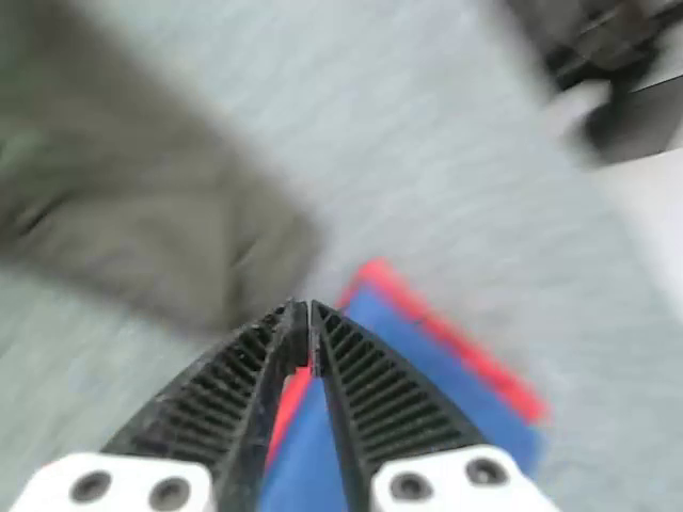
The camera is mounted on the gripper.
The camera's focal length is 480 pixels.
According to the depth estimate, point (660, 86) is 1.177 m from the camera.
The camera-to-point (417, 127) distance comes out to 0.368 m.
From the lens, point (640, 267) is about 0.447 m away.
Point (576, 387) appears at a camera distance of 0.405 m.
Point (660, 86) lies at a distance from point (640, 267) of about 0.981 m.
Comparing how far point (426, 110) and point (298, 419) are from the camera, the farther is point (426, 110).
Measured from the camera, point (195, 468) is 0.074 m away.
